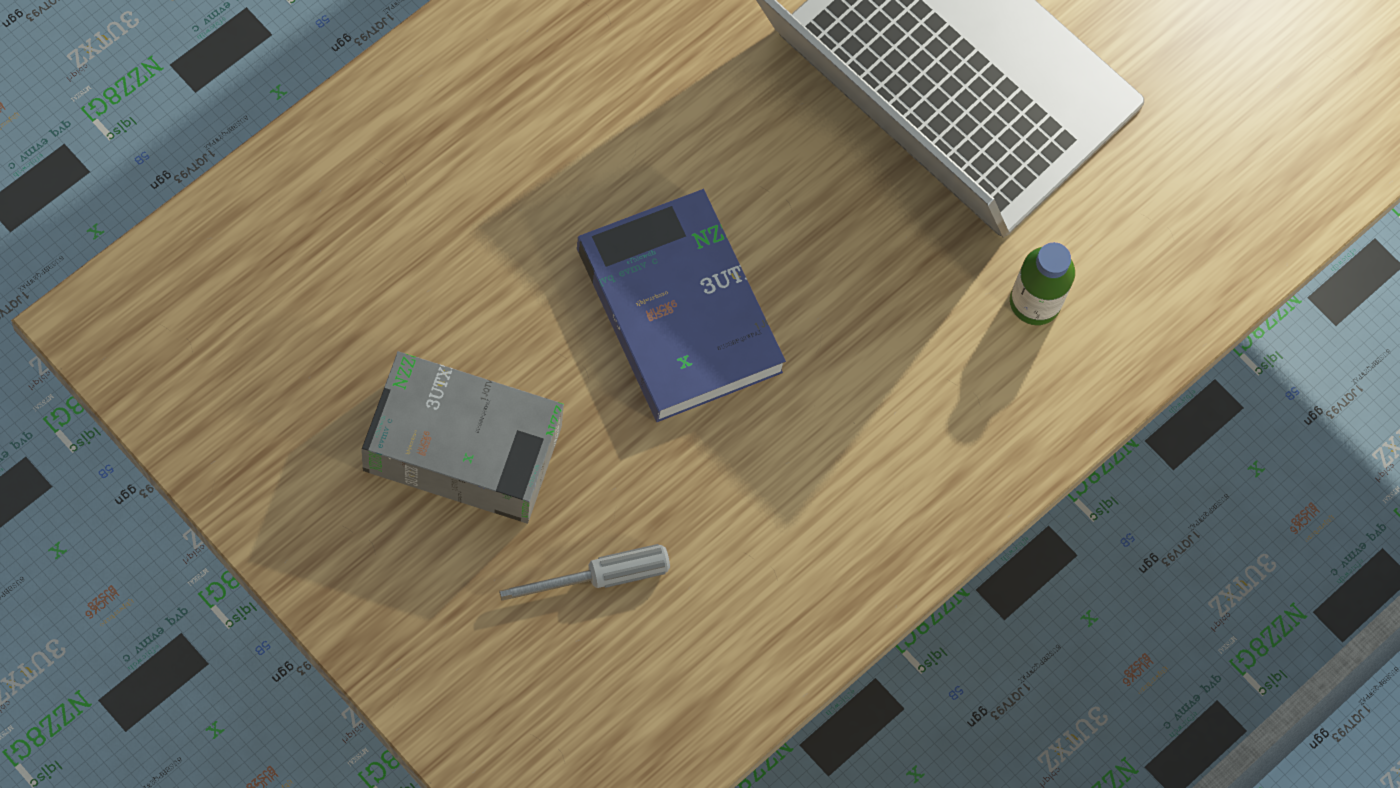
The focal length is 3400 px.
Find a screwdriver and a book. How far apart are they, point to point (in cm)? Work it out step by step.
Screwdriver: at (604, 572), depth ≈ 304.4 cm
Book: at (680, 305), depth ≈ 313.3 cm
Difference across the image ≈ 25.1 cm
Depth difference = 313.3 - 304.4 = 8.9 cm
Straight-line distance = √(difference across the image² + depth difference²) = √(25.1² + 8.9²) = 26.6 cm
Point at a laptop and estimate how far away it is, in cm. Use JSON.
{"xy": [969, 90], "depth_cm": 325.2}
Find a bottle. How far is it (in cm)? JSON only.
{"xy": [1042, 284], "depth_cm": 310.9}
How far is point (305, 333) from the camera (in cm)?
313.0
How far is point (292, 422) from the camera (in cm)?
309.9
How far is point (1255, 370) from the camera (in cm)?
384.6
